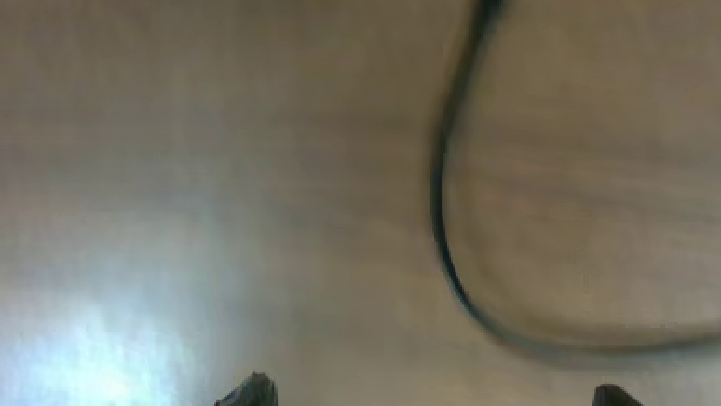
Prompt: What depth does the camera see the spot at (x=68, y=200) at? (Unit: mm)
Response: 312 mm

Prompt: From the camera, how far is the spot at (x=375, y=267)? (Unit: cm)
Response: 25.7 cm

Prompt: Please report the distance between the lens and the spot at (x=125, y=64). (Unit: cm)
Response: 28.9 cm

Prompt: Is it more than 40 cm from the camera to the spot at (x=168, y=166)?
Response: nope

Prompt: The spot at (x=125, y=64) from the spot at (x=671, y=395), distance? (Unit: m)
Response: 0.272 m

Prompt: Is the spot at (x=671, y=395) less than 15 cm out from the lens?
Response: nope

